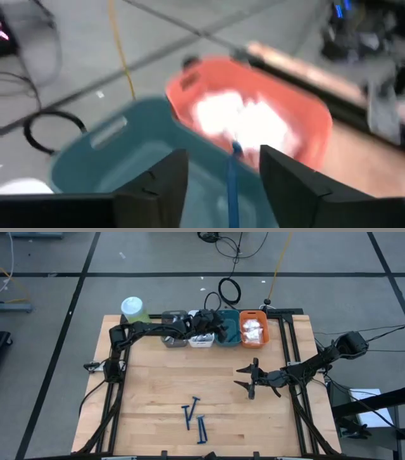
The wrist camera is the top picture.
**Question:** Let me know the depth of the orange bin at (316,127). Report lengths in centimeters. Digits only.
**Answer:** 27.3

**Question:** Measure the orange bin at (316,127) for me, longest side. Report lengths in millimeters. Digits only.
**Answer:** 206

